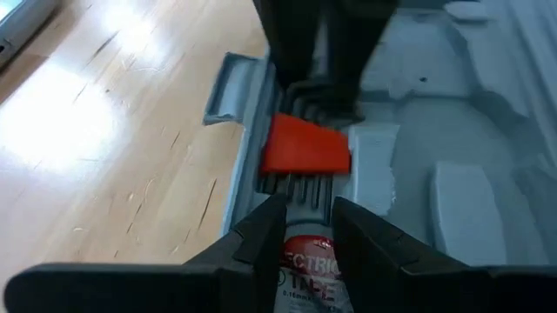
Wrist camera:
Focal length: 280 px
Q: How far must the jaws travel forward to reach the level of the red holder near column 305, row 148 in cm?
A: 1.7 centimeters.
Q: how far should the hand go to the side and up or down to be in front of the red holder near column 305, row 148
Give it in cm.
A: Left 0.0 centimeters / up 1.9 centimeters.
